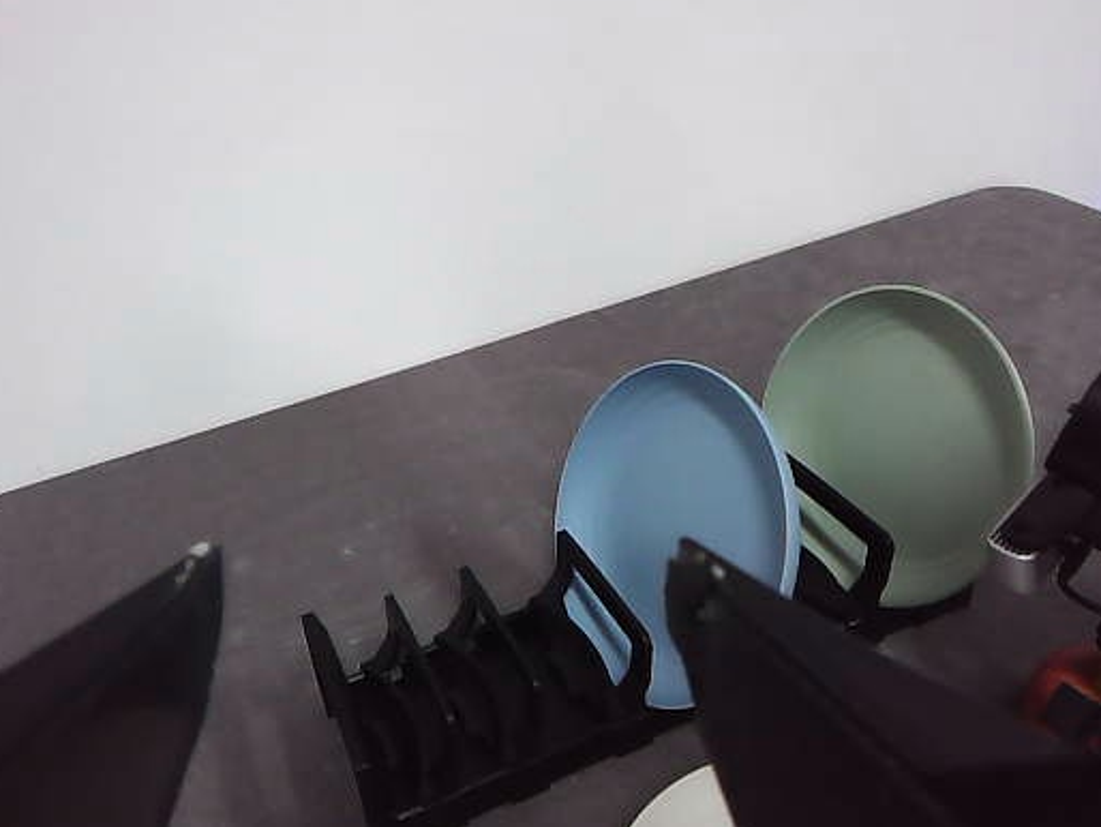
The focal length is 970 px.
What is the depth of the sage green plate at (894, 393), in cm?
62.6
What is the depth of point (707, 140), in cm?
95.2
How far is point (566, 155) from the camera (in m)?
0.909
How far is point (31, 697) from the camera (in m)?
0.090
